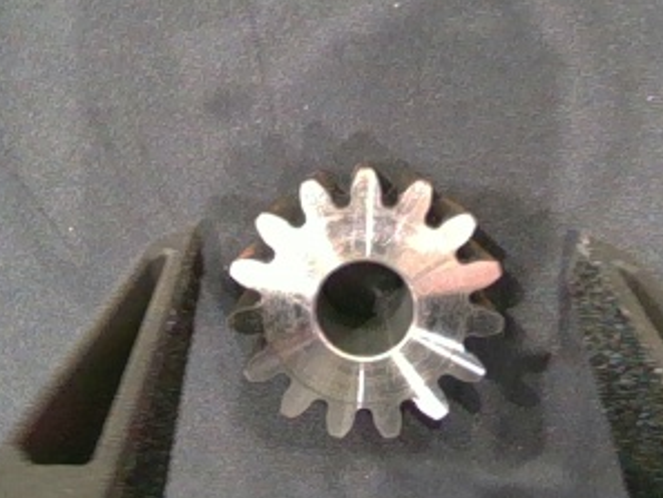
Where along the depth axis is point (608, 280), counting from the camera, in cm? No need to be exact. 11 cm
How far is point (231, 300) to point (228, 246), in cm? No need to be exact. 1 cm
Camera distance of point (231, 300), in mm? 135 mm
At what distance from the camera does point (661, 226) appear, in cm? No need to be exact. 13 cm
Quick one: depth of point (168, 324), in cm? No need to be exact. 10 cm
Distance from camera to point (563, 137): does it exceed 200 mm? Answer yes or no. no
